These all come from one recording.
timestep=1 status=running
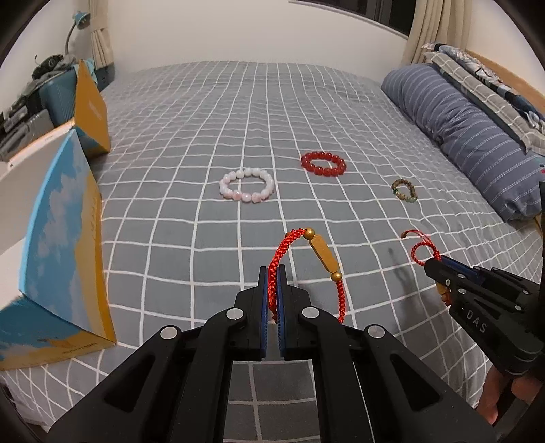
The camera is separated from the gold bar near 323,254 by 13.3 centimetres.
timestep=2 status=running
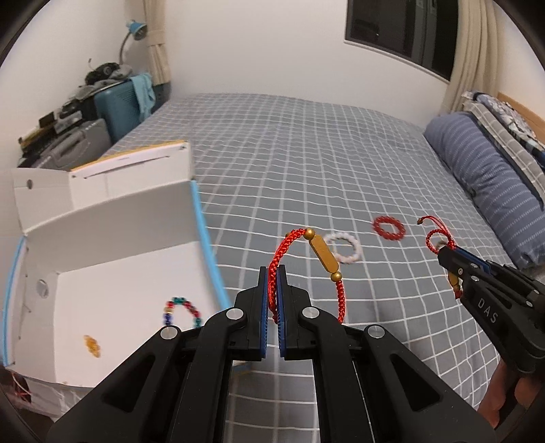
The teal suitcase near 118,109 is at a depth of 64.0 centimetres.
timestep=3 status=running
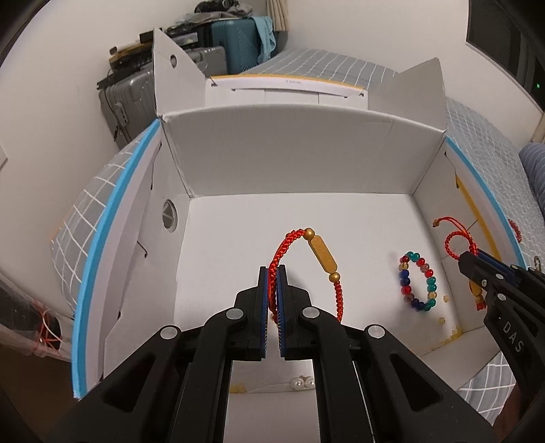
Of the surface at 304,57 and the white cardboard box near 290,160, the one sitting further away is the surface at 304,57.
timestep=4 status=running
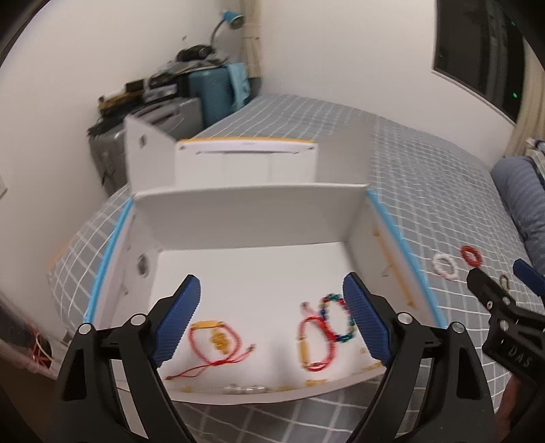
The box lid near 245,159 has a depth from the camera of 46.3 centimetres.
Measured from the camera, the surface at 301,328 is 24.5 centimetres away.
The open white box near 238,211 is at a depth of 28.0 centimetres.
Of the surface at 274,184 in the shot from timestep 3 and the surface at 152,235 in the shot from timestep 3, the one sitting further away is the surface at 274,184 in the shot from timestep 3.
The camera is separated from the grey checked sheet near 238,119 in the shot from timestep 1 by 44.1 centimetres.
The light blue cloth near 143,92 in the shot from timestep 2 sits 74.1 centimetres from the camera.
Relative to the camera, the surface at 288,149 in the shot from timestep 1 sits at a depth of 36.2 centimetres.
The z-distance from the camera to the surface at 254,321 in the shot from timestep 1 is 7.5 centimetres.
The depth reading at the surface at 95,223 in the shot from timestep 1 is 19.0 centimetres.
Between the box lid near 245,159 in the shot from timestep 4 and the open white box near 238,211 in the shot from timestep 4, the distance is 22.5 centimetres.
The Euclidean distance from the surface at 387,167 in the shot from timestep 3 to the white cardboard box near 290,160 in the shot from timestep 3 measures 12.6 centimetres.
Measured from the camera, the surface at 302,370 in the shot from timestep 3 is 14.7 centimetres away.
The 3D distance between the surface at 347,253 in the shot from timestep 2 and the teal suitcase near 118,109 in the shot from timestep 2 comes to 102.6 centimetres.
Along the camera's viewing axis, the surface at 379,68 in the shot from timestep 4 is 75.8 centimetres out.
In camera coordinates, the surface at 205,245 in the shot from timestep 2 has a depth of 18.9 centimetres.
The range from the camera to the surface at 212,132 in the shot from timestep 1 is 38.4 centimetres.
